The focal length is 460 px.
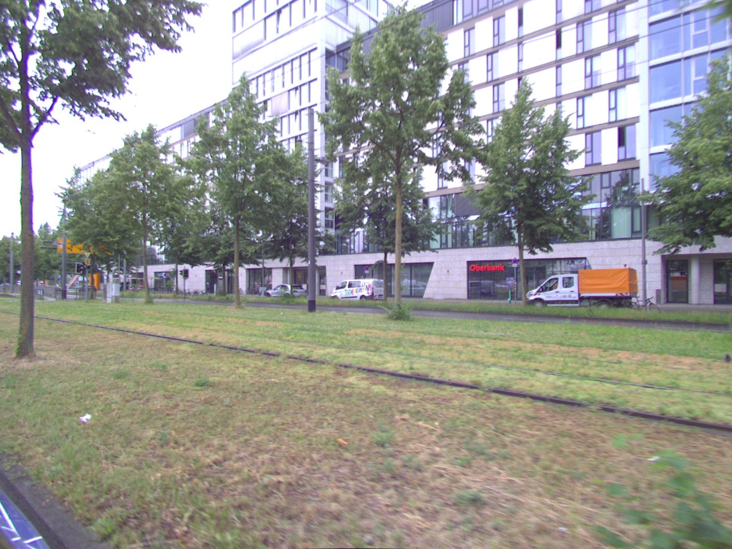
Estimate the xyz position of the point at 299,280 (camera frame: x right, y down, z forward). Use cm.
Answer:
(-904, 80, 6233)

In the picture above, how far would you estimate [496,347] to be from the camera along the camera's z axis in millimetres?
9462

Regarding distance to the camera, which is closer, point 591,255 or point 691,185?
point 691,185

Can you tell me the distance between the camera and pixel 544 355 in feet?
28.2

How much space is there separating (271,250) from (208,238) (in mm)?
7729

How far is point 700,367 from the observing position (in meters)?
7.20

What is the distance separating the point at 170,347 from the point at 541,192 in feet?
76.1

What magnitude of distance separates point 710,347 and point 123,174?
28761mm

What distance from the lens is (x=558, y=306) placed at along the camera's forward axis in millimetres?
26476

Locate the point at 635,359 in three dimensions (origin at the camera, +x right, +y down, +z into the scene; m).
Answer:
(4.63, 1.43, 7.94)

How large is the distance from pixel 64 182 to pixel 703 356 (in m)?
40.9

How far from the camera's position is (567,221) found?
2331 centimetres

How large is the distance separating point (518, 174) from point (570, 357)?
1794 cm

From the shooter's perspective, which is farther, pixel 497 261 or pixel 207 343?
pixel 497 261

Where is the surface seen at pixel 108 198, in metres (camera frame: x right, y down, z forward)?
(-16.19, -4.67, 28.38)

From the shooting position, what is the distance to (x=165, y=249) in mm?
52205

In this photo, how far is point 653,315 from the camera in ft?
66.5

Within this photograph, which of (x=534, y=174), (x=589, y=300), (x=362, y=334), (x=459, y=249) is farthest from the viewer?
(x=459, y=249)

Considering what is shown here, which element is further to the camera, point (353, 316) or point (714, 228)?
point (714, 228)

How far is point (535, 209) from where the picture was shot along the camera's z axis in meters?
25.4

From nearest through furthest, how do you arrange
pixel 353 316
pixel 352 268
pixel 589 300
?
1. pixel 353 316
2. pixel 589 300
3. pixel 352 268

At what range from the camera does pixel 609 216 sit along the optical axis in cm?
3491

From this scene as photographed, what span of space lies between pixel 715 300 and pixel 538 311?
1773 centimetres
